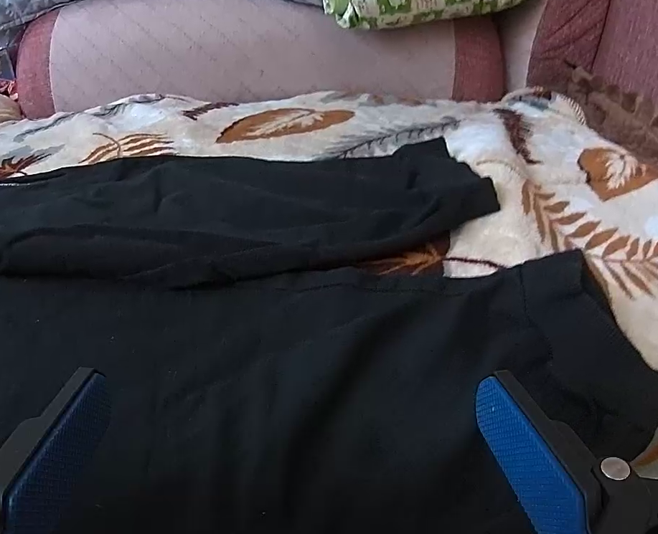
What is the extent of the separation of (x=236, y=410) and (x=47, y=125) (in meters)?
0.512

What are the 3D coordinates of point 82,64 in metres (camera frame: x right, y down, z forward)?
(-0.367, -0.304, 0.535)

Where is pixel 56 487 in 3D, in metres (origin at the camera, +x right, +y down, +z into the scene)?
(-0.055, 0.047, 0.070)

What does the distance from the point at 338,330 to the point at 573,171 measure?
0.320 metres

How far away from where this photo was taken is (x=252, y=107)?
1.744ft

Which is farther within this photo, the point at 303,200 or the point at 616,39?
the point at 616,39

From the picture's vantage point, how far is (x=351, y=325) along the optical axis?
198 mm

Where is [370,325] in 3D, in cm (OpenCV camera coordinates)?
(1.9, 2.6, 19.7)

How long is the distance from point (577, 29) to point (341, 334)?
69.4cm

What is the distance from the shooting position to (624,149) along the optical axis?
43.8 centimetres

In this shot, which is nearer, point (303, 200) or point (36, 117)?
point (303, 200)

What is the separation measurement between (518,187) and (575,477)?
25.7 cm

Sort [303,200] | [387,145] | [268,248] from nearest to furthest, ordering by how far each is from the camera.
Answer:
[268,248] → [303,200] → [387,145]

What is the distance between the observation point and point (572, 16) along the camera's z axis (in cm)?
55.4

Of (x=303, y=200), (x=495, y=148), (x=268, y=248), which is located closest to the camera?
(x=268, y=248)

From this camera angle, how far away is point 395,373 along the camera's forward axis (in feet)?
0.579

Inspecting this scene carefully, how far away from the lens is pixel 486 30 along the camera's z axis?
1.961ft

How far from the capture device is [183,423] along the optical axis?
0.507 feet

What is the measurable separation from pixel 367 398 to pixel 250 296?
0.081 meters

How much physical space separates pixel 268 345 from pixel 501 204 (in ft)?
0.596

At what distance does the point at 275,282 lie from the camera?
22.4 cm

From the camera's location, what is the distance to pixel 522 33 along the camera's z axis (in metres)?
0.593

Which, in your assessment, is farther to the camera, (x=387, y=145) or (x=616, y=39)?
(x=616, y=39)
